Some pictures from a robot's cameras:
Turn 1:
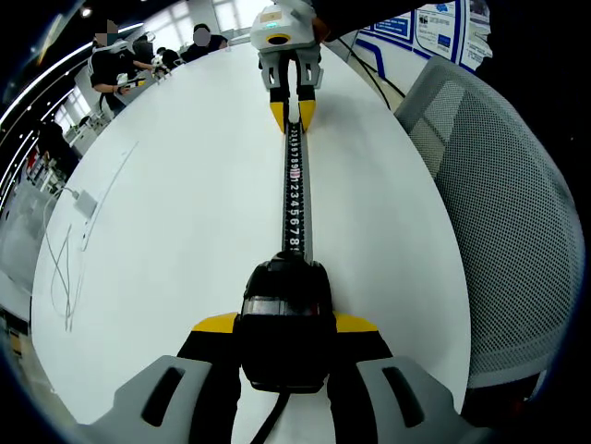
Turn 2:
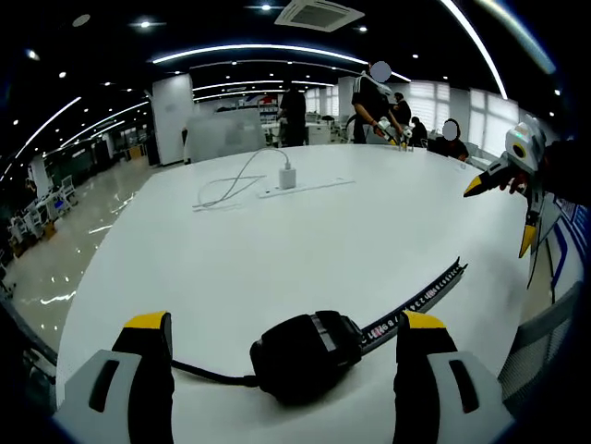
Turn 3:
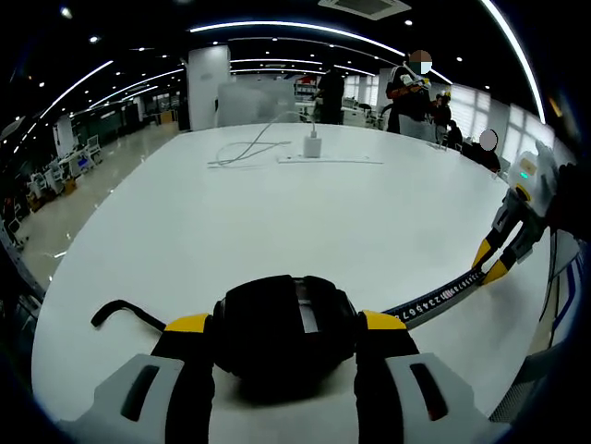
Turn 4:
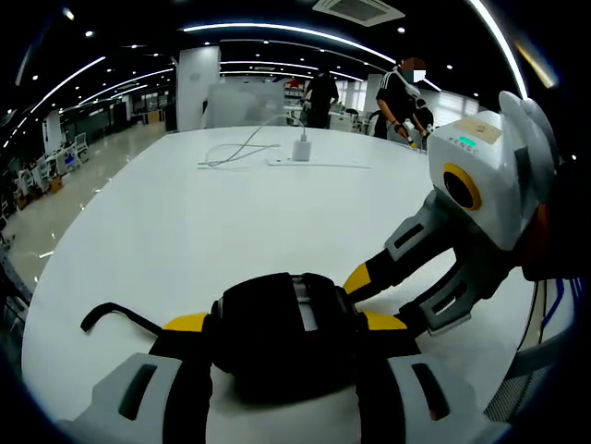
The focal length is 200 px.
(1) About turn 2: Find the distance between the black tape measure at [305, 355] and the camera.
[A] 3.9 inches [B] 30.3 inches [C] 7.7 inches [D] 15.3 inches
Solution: A
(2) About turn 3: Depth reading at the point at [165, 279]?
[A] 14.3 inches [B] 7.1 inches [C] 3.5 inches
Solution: B
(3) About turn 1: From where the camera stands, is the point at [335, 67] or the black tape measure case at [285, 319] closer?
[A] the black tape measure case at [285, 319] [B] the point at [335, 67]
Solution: A
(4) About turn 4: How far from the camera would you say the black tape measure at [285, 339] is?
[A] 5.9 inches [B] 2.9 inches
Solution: B
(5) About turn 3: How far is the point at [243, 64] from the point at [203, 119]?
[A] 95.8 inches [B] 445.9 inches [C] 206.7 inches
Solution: A
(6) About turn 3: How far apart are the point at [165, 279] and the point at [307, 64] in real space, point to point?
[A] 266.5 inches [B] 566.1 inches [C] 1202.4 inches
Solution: A
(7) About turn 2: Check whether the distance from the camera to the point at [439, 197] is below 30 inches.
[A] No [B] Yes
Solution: B
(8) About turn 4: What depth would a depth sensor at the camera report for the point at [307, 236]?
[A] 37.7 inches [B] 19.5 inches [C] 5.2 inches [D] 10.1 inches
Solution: D
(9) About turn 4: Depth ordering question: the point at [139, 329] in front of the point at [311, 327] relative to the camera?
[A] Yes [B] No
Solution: B
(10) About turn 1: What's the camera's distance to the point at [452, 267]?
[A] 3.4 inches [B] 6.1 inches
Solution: B
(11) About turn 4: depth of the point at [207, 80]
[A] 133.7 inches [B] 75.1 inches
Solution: A
